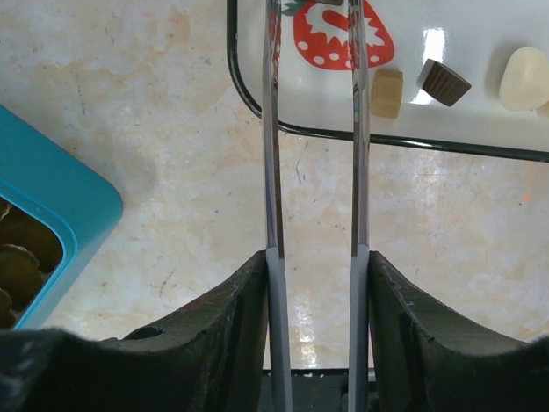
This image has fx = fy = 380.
is the tray @ (x=484, y=147) on the gripper's right side
Return JSON.
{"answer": true}
How far ahead along the tool axis is the tray @ (x=484, y=147) from the TCP in m? Return JSON.
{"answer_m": 0.09}
